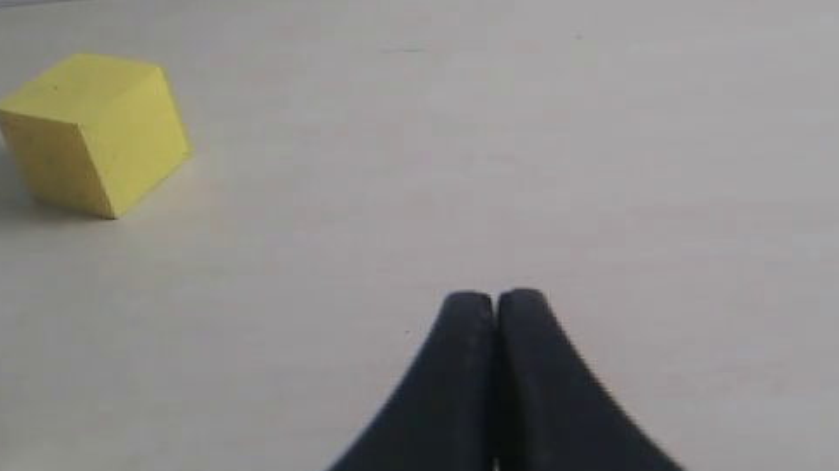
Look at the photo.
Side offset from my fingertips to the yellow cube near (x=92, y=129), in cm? 19.0 cm to the left
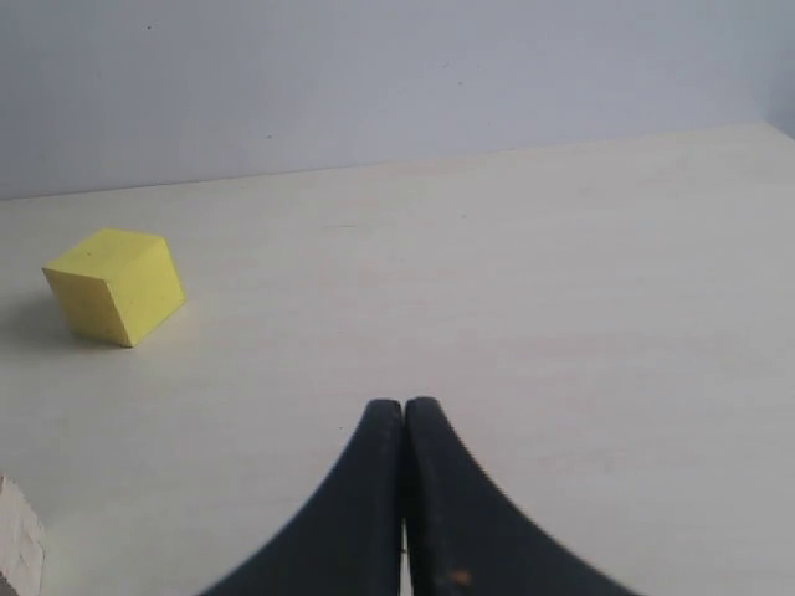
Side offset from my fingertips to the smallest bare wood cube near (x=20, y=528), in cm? 17.9 cm to the left
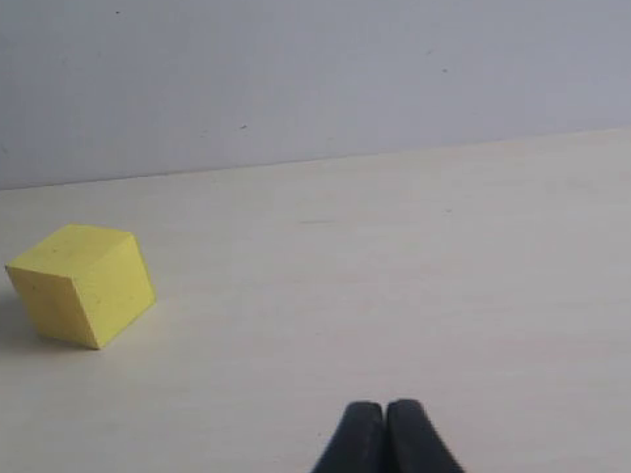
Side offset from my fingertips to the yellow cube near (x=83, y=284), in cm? 18.9 cm to the left
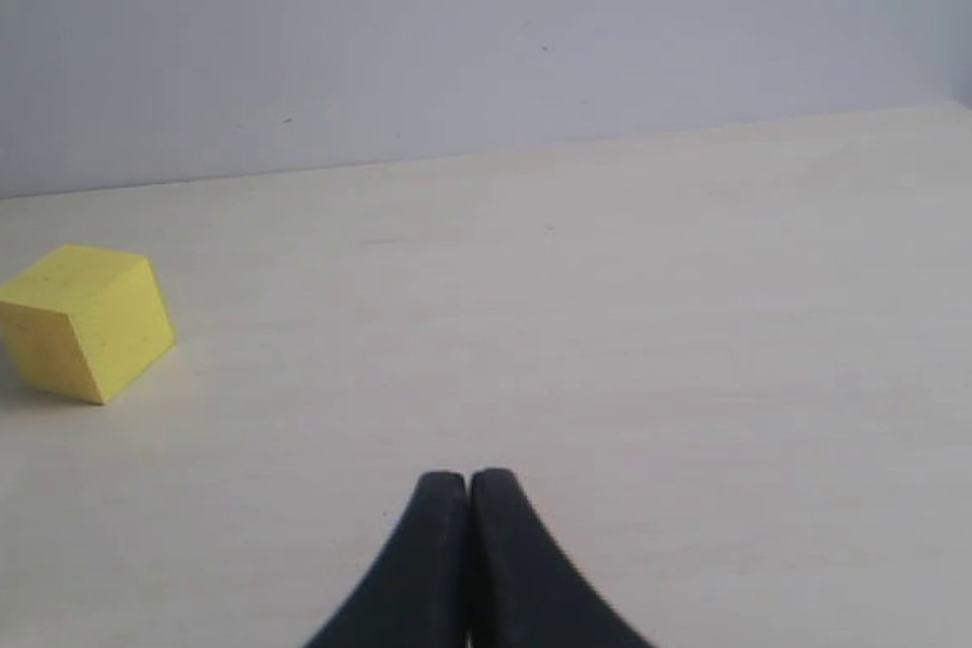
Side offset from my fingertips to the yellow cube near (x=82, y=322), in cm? 18.9 cm to the left
